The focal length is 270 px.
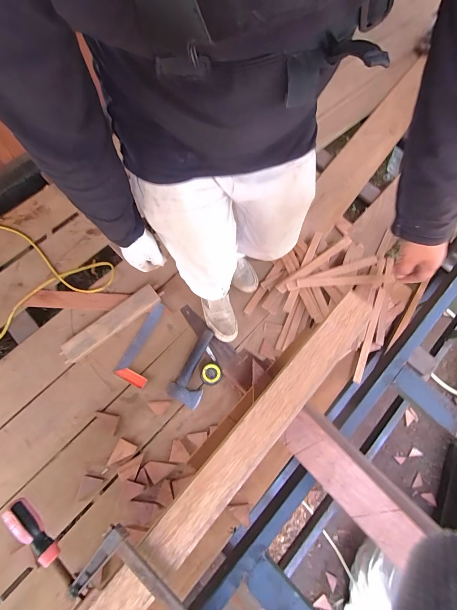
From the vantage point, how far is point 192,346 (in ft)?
3.290

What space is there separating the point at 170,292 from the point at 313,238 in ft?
2.069

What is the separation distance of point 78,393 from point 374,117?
5.966 feet

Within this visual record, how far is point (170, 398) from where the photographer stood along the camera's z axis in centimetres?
94.6

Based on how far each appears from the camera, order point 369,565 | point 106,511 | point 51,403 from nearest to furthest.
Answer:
point 106,511, point 51,403, point 369,565

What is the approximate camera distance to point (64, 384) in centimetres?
95.5

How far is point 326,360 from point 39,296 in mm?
1092

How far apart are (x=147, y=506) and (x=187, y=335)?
0.551 meters

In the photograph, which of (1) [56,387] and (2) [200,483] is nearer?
(2) [200,483]

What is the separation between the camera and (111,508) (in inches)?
32.44

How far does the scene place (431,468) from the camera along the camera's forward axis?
156.8cm

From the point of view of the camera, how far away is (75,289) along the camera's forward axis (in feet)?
3.470

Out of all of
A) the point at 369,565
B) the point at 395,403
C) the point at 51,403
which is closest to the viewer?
the point at 51,403

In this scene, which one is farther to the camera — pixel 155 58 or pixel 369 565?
pixel 369 565

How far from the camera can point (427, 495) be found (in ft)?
4.973

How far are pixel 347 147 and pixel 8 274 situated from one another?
1.610 metres

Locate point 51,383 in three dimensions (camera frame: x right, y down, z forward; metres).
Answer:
(-0.626, 0.277, 0.955)

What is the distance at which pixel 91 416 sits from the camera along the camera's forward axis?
2.998ft

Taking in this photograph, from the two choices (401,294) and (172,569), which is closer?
(172,569)

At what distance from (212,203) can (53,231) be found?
0.990 meters

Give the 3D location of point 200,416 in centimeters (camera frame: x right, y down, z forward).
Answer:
(-9.8, 38.9, 94.1)

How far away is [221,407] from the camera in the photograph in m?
0.944

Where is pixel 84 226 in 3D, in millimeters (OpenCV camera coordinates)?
(-620, -338, 1165)
